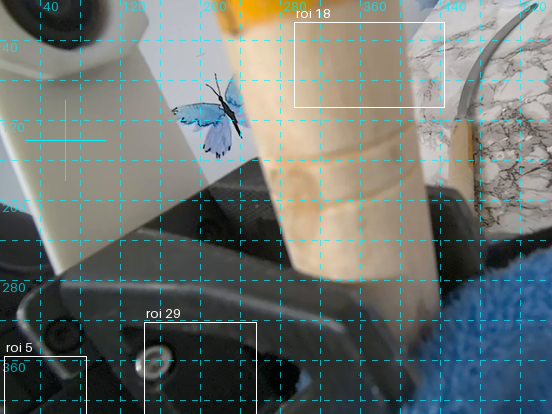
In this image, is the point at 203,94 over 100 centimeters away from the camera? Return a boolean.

False

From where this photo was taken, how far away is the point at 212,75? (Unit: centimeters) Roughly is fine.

59 centimeters, roughly.

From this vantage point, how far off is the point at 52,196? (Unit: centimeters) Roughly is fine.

Roughly 11 centimeters from the viewpoint.

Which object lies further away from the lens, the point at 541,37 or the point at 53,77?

The point at 541,37, I'd say.

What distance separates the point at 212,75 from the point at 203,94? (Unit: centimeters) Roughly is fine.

They're about 3 centimeters apart.

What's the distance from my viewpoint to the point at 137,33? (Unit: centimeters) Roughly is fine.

The point at 137,33 sits about 11 centimeters away.

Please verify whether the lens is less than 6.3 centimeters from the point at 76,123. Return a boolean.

False

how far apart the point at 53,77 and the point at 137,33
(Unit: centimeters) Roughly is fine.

Around 2 centimeters.

